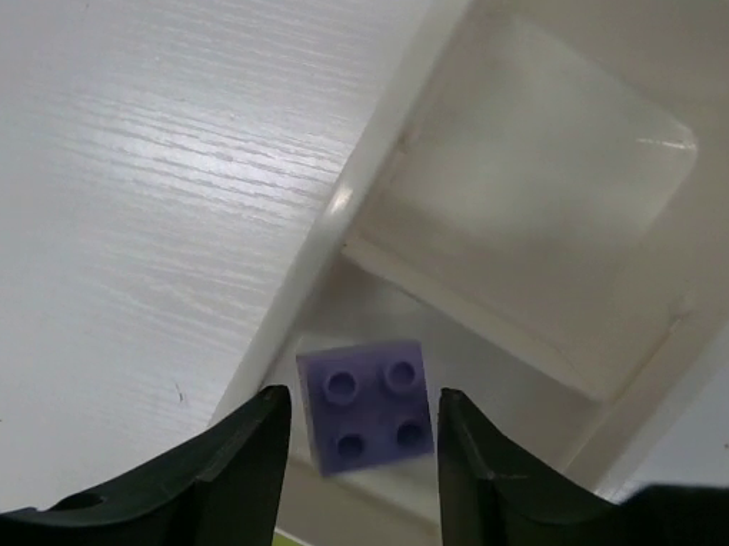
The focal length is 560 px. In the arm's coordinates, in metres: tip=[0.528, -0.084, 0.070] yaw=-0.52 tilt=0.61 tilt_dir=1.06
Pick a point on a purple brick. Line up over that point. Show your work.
Purple brick: at (366, 405)
Going straight down, the gripper lands at: (353, 401)
Offset right in the picture ≈ 0.004 m
Offset up in the picture ≈ -0.001 m
Picture right, in the arm's axes = (cos(yaw), sin(yaw)) = (cos(-0.52), sin(-0.52)) = (0.868, -0.497)
Picture up, in the arm's axes = (-sin(yaw), cos(yaw)) = (0.497, 0.868)
Move = offset right × picture right + offset up × picture up = 0.004 × (0.868, -0.497) + (-0.001) × (0.497, 0.868) = (0.003, -0.003) m
Target = tip + move = (0.528, -0.084) + (0.003, -0.003) = (0.531, -0.087) m
Length of the move = √(0.003² + (-0.003)²) = 0.004 m
Lined up before moving (within 0.02 m)? 0.004 < 0.02, so yes
